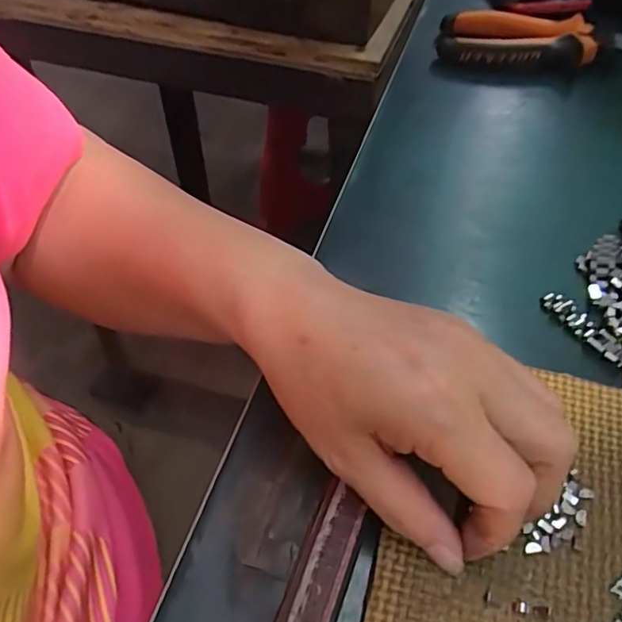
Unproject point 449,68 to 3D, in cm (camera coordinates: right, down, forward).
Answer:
(10.9, -19.1, 45.4)

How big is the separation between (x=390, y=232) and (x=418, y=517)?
202 mm

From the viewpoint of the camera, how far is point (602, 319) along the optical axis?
299 mm

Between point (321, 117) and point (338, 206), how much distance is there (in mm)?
175

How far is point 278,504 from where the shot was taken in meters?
0.242

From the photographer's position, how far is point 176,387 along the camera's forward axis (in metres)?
1.022

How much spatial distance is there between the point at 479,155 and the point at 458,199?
4.3 cm

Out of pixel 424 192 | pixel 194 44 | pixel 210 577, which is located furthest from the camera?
pixel 194 44

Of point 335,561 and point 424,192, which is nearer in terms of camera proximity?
point 335,561

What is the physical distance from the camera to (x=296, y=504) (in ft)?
0.793

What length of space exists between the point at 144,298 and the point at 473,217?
0.665 ft

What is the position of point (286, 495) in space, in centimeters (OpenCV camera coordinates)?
(-1.1, 8.0, 24.5)

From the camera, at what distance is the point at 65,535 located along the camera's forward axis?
11.15 inches

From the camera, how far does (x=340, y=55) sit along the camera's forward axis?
1.612 ft

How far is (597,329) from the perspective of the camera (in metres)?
0.297

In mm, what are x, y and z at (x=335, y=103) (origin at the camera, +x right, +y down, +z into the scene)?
(22, -181, 501)

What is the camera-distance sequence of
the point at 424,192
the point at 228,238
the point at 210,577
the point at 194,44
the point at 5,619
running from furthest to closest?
the point at 194,44, the point at 424,192, the point at 228,238, the point at 210,577, the point at 5,619

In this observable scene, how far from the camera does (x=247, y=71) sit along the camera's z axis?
20.69 inches

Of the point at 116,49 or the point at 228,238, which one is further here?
the point at 116,49

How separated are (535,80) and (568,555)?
14.34 inches

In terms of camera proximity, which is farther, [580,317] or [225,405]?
[225,405]

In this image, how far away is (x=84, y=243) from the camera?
0.284 metres

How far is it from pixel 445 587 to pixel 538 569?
37 mm
